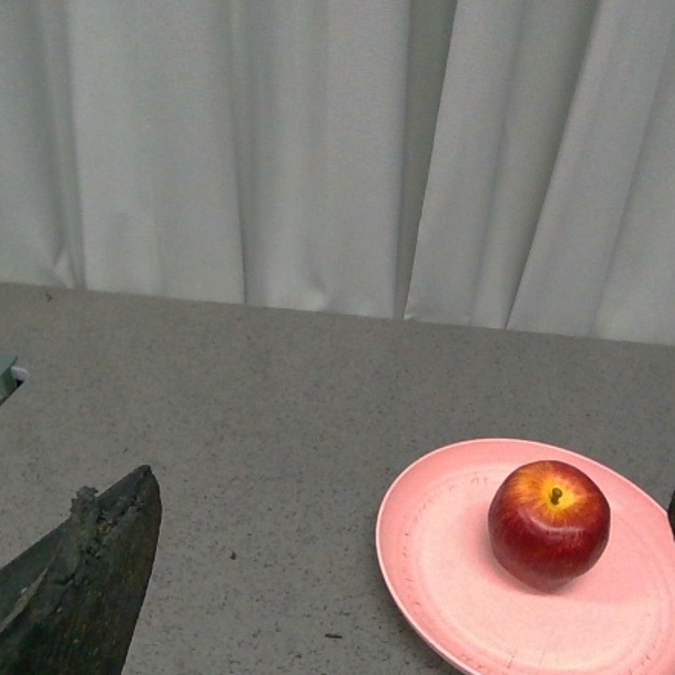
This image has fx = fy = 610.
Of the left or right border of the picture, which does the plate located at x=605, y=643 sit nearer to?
right
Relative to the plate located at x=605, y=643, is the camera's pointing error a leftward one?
yes
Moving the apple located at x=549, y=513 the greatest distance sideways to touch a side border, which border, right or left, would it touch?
left
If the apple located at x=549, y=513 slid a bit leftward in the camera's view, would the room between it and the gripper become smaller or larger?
smaller
